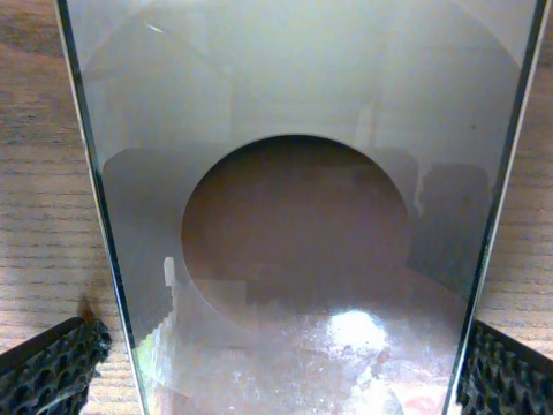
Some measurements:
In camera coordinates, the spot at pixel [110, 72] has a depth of 6.5 cm.
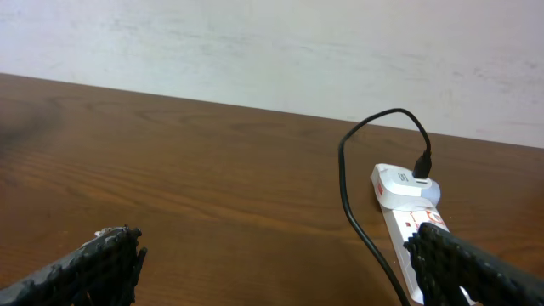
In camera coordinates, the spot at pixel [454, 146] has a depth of 53.9 cm.
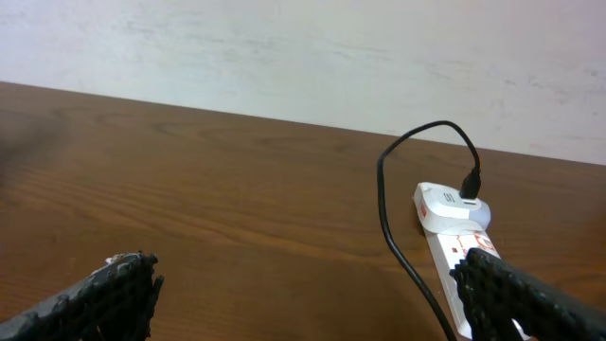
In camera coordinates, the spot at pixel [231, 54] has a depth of 57.7 cm.
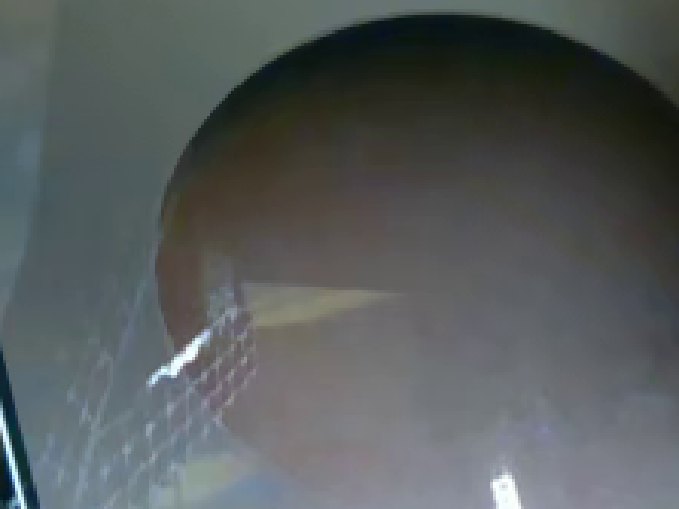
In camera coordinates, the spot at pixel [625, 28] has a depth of 6.7 cm.
